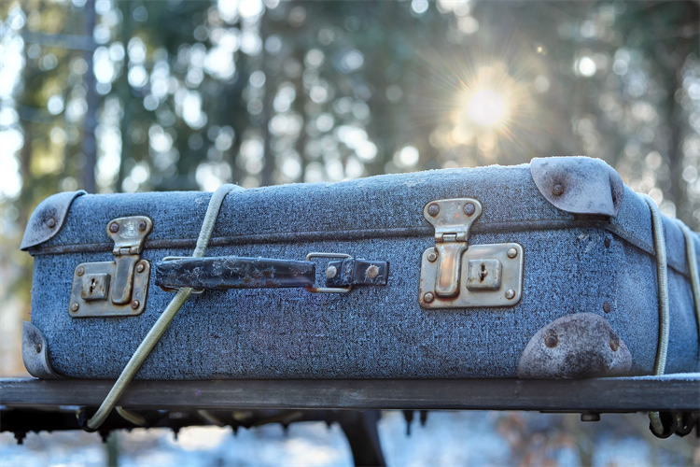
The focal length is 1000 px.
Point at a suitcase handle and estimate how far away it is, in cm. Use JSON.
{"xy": [267, 273], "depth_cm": 64.3}
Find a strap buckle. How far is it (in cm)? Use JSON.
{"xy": [327, 272], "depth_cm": 67.0}
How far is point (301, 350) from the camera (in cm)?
68.1
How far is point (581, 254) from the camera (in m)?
0.624
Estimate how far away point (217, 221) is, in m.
0.720
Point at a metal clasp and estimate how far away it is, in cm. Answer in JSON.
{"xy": [467, 261], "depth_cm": 64.5}
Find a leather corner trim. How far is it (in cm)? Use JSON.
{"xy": [575, 350], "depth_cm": 61.4}
